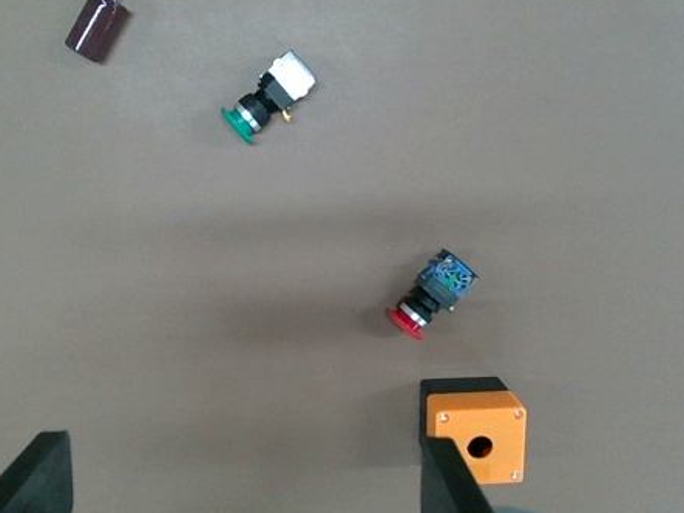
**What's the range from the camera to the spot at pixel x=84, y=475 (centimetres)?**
I'd estimate 57.4 centimetres.

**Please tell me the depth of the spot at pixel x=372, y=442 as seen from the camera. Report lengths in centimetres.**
It's about 59.3 centimetres away.

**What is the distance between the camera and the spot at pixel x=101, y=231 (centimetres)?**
It's about 51.8 centimetres away.

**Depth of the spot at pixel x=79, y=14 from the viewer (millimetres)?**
The camera is 454 millimetres from the spot at pixel x=79, y=14.

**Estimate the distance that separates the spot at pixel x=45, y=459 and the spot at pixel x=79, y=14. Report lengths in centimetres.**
About 42.8 centimetres.

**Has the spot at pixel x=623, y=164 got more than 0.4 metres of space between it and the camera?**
Yes

